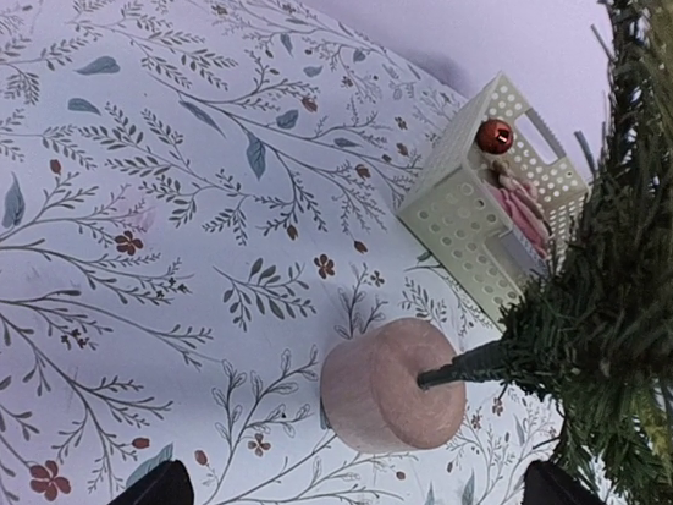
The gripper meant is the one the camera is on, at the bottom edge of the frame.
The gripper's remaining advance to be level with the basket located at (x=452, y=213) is 0.24 m.
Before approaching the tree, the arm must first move 0.08 m to the right and 0.03 m up.
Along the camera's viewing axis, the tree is 0.10 m out.
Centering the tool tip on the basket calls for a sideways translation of 0.07 m to the right.
